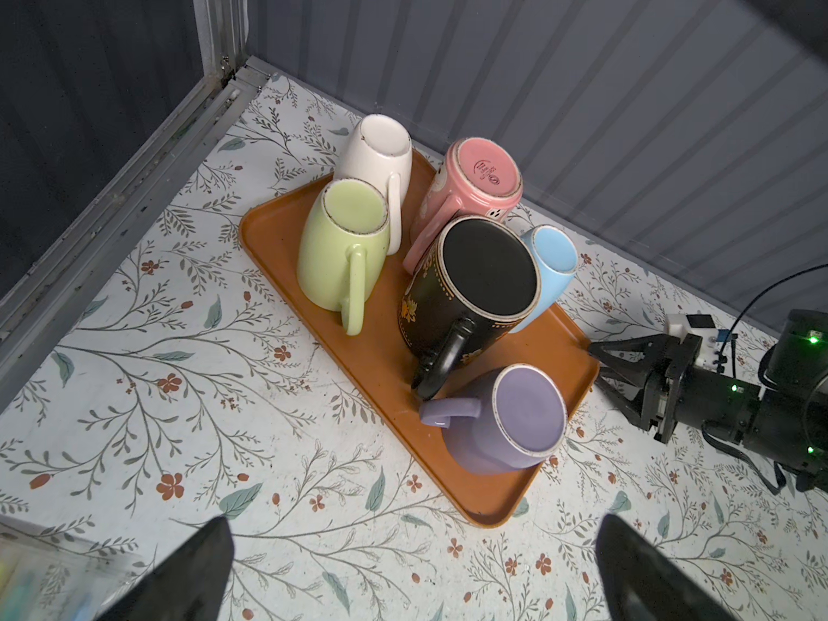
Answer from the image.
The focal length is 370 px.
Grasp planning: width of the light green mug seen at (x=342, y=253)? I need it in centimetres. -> Around 7.4 cm.
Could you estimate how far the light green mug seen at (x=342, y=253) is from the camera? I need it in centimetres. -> Around 30.4 cm.
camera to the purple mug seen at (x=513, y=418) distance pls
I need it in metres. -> Around 0.309 m.
